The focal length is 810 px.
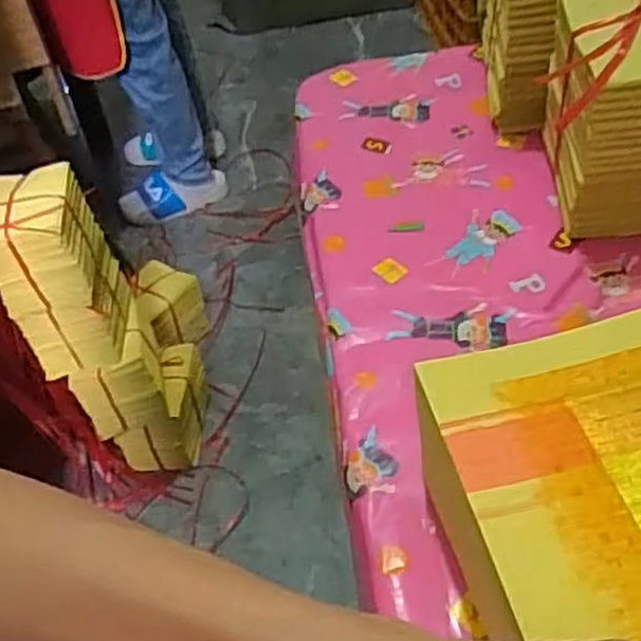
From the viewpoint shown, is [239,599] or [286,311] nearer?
[239,599]

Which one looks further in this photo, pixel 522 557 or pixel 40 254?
pixel 40 254

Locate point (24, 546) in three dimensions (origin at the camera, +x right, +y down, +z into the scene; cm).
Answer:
(-10.8, 8.3, 29.5)

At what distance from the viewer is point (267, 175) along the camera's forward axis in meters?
1.803

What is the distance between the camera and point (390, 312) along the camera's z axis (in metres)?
0.532

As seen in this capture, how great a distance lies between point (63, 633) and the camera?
294 millimetres

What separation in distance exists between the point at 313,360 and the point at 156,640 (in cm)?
121.1

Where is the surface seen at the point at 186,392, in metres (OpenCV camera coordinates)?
(-0.221, 0.120, 1.337)

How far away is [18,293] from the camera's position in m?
1.097

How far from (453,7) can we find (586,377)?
1.672 meters

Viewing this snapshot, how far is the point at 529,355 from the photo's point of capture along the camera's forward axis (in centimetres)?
39.3

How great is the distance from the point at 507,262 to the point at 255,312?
1.053 metres

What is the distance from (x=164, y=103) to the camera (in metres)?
1.593

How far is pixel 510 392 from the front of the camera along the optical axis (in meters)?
0.379

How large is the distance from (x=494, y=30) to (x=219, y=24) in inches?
67.51

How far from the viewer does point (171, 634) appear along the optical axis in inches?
10.88

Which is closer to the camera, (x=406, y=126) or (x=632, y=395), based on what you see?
(x=632, y=395)

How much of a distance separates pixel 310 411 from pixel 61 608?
3.629ft

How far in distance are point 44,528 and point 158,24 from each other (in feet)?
4.496

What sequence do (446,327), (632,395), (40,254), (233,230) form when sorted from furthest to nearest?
(233,230), (40,254), (446,327), (632,395)

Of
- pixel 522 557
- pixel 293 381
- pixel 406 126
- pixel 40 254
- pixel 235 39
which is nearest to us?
pixel 522 557

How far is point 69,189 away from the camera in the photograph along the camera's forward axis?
1.102 m

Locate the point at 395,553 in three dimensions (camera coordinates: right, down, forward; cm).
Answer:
(3.9, 12.4, 42.1)
